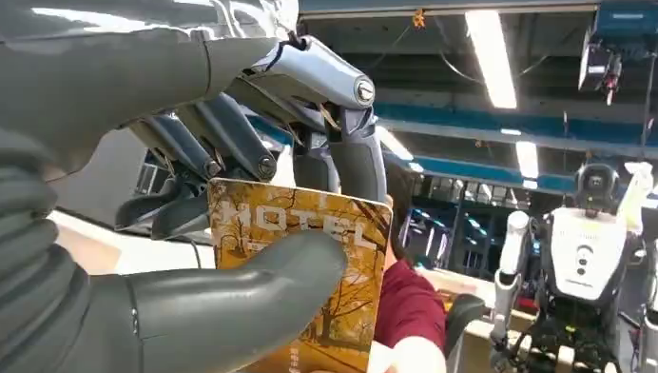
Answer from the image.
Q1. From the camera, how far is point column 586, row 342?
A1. 1.60 m.

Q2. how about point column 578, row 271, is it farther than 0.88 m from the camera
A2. Yes.

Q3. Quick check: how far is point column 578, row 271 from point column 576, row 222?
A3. 0.20 m.

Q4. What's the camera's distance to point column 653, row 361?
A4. 1.47 m.

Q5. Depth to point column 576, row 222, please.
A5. 1.64 m.

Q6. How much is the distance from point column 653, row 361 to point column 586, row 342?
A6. 0.22 m.

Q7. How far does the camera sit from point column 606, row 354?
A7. 1.56 m.

